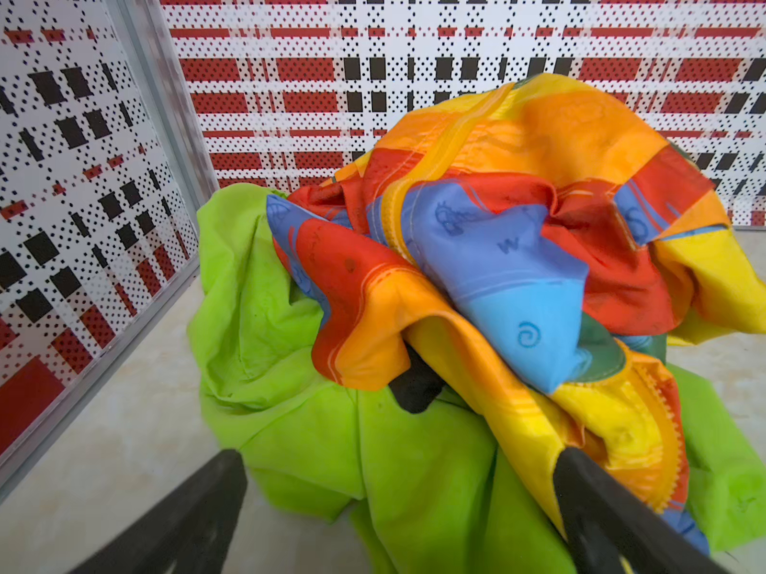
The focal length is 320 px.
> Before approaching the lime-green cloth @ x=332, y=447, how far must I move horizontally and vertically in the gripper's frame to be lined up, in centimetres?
left: 3.2 centimetres, then down: 5.8 centimetres
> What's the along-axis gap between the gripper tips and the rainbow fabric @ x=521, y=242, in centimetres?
4.2 centimetres
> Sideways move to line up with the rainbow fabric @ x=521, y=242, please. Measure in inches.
right: 1.7 inches
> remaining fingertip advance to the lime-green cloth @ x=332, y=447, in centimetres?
5.3 centimetres
